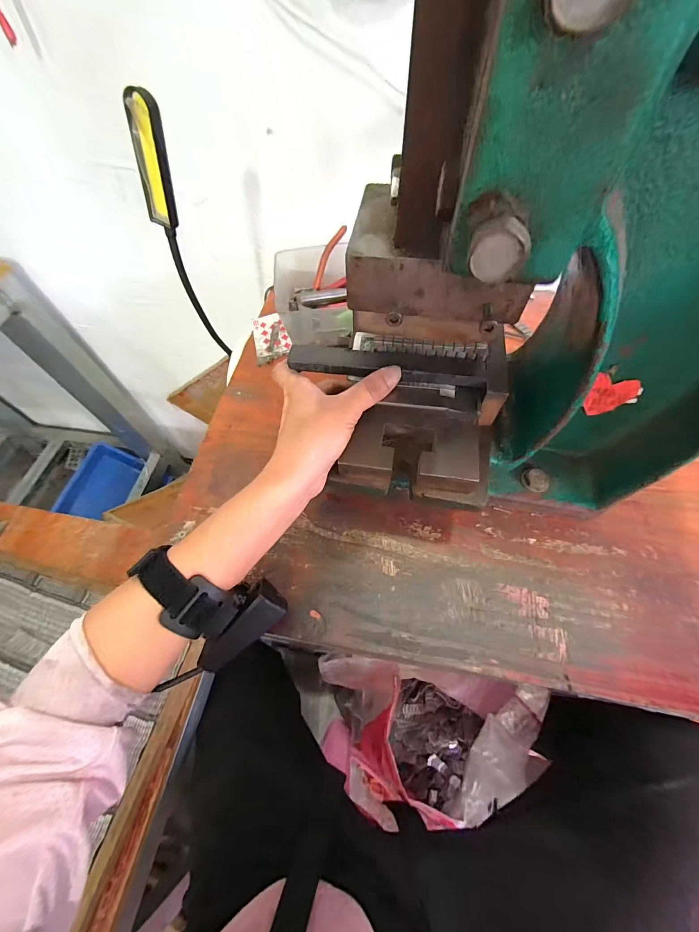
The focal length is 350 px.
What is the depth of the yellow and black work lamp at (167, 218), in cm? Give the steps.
Opposite edges: (140, 86), (217, 345)
Actual size ≈ 27.3 cm
Apparent size = √((217 - 140)² + (345 - 86)²) = 270 px
Depth = focal length × actual size / apparent size = 350 × 27.3 / 270 = 35.4 cm
